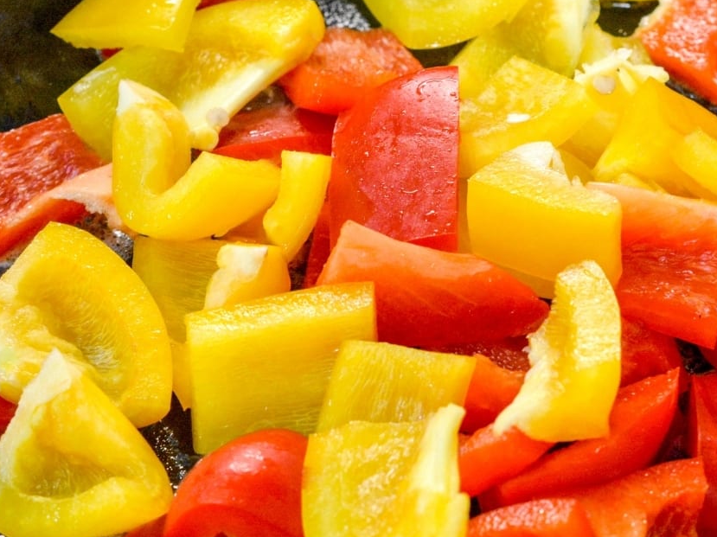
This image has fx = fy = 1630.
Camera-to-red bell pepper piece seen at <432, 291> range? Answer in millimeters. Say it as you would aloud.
two hundred sixty millimetres
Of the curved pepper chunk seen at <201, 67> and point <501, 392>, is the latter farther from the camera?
no
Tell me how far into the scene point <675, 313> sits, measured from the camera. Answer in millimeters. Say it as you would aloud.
two hundred sixty-three millimetres
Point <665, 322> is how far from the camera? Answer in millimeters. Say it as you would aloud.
two hundred sixty-five millimetres
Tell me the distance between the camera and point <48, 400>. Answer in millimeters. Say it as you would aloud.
two hundred fifty millimetres
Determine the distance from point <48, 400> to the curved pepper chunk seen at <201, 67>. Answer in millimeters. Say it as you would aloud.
eighty-three millimetres
